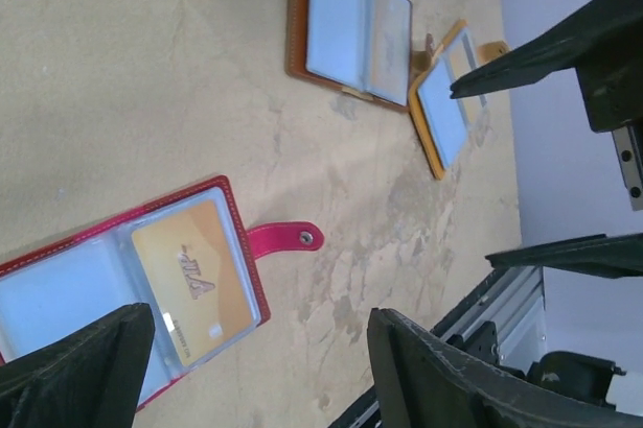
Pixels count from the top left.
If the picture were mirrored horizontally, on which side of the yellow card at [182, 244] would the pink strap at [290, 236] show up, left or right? Left.
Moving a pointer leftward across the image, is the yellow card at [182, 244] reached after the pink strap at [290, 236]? Yes.
